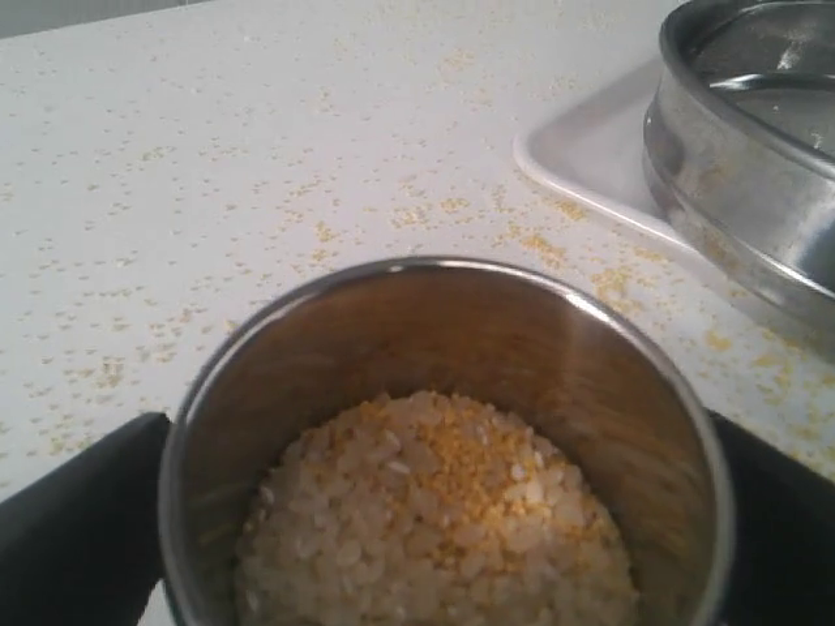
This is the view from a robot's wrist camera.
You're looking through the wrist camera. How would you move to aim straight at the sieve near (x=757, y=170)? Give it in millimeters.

90 right, 39 up

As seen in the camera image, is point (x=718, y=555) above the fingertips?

no

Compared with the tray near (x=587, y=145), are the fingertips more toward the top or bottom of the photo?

bottom

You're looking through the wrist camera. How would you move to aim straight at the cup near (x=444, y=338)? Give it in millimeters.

4 right, 16 up

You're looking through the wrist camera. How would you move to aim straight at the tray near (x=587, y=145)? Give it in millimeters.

71 right, 31 up

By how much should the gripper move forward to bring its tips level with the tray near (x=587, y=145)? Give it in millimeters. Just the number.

175

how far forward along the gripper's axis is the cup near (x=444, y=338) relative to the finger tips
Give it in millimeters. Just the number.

16

